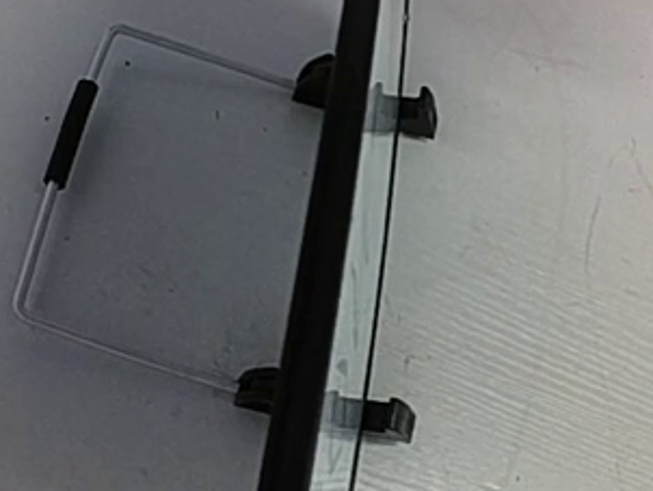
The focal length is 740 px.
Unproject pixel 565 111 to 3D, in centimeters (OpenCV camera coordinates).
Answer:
(14.2, -7.7, 41.4)

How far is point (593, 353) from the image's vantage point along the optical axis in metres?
0.353

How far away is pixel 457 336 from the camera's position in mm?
338

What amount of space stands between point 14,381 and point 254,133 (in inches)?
6.40

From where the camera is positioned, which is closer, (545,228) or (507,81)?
(545,228)

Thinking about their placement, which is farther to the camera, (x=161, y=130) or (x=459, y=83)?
(x=459, y=83)

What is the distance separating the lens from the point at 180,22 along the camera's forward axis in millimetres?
370

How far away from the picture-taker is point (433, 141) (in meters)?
0.379

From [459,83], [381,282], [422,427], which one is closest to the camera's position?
[422,427]

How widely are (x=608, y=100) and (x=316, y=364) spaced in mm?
399

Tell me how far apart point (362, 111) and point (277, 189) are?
0.245m

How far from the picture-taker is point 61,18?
1.158 feet

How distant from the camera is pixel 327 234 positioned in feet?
0.306

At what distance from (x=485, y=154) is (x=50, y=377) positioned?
9.61 inches

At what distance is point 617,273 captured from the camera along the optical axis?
14.84 inches

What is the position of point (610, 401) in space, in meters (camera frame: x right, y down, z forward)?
(0.142, 0.078, 0.344)

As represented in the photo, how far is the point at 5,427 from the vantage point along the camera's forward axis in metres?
0.269

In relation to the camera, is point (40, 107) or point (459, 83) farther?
point (459, 83)

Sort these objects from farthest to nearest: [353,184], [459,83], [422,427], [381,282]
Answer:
[459,83] > [381,282] > [422,427] > [353,184]

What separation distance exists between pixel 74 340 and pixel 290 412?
0.231 metres

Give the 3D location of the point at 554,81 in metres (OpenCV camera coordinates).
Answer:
(0.138, -0.097, 0.422)

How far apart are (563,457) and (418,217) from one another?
13.6 cm

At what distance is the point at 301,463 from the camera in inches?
3.25
